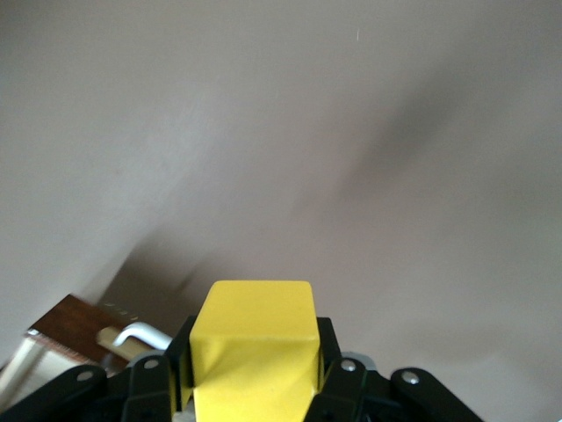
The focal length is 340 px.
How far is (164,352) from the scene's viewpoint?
12.5 cm

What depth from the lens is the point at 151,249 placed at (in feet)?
1.718

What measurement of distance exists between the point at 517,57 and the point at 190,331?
542 mm

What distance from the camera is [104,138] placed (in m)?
0.476

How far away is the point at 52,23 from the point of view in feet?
1.425

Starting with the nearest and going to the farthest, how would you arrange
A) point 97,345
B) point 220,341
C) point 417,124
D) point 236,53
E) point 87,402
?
point 87,402 → point 220,341 → point 97,345 → point 236,53 → point 417,124

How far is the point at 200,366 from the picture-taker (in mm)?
147

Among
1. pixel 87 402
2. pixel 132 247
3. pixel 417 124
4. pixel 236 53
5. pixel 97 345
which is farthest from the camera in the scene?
pixel 132 247

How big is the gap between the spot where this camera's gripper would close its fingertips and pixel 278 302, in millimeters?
19

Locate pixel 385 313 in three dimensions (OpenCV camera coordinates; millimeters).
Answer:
(169, 168, 563)

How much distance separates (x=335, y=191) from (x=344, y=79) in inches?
6.11

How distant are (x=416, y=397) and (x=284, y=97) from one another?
425 mm

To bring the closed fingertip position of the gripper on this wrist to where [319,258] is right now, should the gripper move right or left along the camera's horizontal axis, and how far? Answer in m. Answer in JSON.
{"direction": "right", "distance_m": 0.067}

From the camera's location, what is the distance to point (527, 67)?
18.09 inches

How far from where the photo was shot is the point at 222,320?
0.156m

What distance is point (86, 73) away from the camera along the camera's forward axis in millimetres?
452

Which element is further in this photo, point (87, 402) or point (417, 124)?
point (417, 124)

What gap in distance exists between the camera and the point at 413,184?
1.649 ft

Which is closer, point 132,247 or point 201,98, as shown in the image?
point 201,98

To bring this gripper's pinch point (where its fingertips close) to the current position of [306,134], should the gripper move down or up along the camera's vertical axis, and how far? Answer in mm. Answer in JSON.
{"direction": "up", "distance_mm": 170}

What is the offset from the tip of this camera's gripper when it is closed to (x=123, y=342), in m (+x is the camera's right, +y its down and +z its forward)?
(-0.177, 0.093, 0.233)

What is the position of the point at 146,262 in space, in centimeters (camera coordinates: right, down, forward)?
(-21.4, 7.8, 52.9)

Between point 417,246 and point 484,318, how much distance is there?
0.610 feet

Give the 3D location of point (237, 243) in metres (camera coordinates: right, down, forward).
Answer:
(-0.070, 0.048, 0.523)

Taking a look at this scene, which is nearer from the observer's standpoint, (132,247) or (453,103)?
(453,103)

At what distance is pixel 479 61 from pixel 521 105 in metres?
0.089

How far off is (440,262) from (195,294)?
1.297ft
